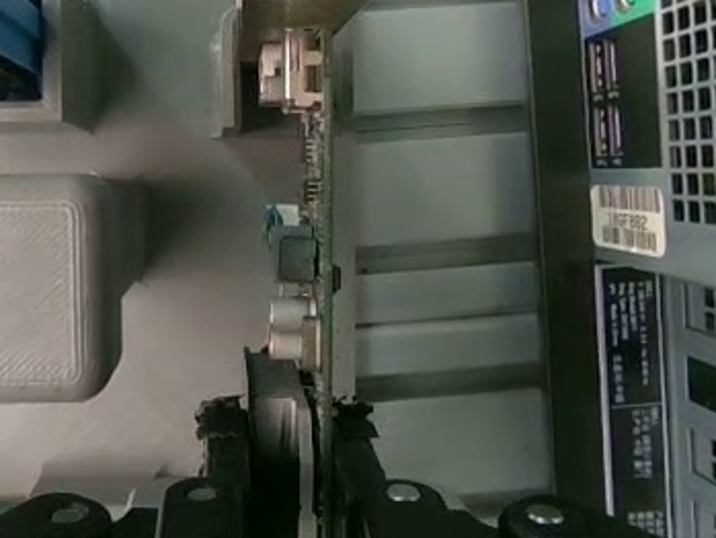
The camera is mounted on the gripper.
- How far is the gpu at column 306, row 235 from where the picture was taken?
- Estimated at 0.162 m.
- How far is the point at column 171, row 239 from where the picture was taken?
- Estimated at 0.235 m.
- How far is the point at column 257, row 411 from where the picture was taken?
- Estimated at 0.149 m.
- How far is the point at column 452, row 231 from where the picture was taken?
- Estimated at 0.253 m.
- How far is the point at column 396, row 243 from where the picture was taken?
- Estimated at 0.251 m.
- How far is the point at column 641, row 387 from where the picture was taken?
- Estimated at 0.250 m.
